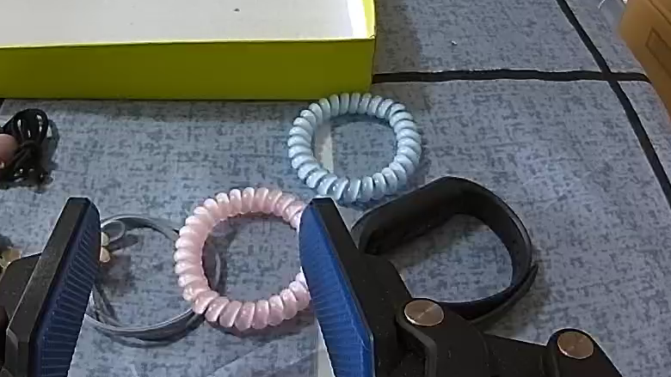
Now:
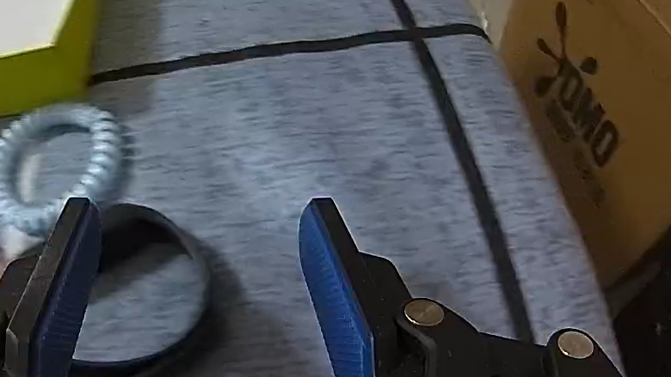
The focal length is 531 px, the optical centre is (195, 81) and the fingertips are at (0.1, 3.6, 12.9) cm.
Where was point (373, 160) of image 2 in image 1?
[603, 162]
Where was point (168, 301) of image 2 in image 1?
[480, 261]
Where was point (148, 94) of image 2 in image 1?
[426, 97]
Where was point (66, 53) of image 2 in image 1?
[370, 48]
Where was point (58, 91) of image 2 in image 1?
[353, 82]
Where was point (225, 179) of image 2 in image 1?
[504, 168]
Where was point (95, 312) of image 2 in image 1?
[421, 271]
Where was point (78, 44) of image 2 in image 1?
[370, 44]
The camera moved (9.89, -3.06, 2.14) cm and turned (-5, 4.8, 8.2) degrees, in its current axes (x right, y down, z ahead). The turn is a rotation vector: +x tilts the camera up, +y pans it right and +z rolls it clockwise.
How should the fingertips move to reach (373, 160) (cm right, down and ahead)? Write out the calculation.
Match in image 1: (603, 162)
Lens distortion: too large to triangulate
Depth ≈ 16.5 cm
Right of the camera ≈ 5.8 cm
Down from the camera ≈ 2.6 cm
Offset = (right, down, depth) − fingertips = (5.8, 2.6, 16.5) − (0.1, 3.6, 12.9) = (5.7, -1.0, 3.6) cm
Would the fingertips close on that exact spot? no
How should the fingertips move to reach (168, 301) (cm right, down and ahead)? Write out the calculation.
Match in image 1: (480, 261)
Lens distortion: too large to triangulate
Depth ≈ 14.5 cm
Right of the camera ≈ -0.8 cm
Down from the camera ≈ 6.4 cm
Offset = (right, down, depth) − fingertips = (-0.8, 6.4, 14.5) − (0.1, 3.6, 12.9) = (-0.9, 2.8, 1.6) cm
Would the fingertips close on that exact spot? no
